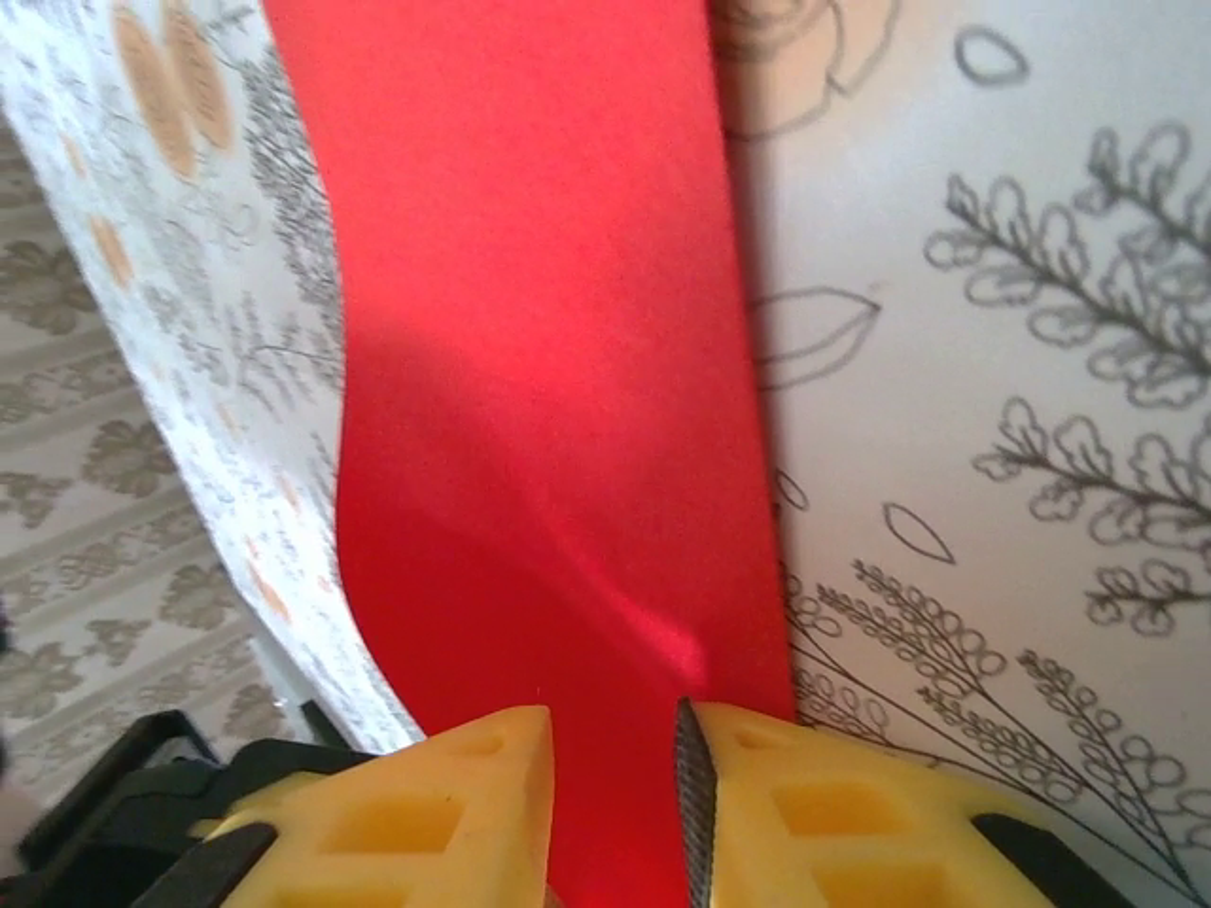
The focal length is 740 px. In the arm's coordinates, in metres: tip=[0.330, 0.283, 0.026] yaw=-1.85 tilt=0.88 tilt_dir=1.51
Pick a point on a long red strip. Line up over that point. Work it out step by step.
Long red strip: pixel (532, 381)
Where the gripper would land: (687, 683)
Error right in the image ≈ -0.030 m
Error up in the image ≈ 0.035 m
Image right, in the arm's axes = (cos(yaw), sin(yaw)) = (cos(-1.85), sin(-1.85)) = (-0.276, -0.961)
Image up, in the arm's axes = (-sin(yaw), cos(yaw)) = (0.961, -0.276)
Move = error right × image right + error up × image up = -0.030 × (-0.276, -0.961) + 0.035 × (0.961, -0.276) = (0.042, 0.019) m
New position = tip + move = (0.330, 0.283) + (0.042, 0.019) = (0.372, 0.302) m
Length of the move = √(0.042² + 0.019²) = 0.046 m
Lined up before moving (within 0.02 m)? 0.046 ≥ 0.02, so no
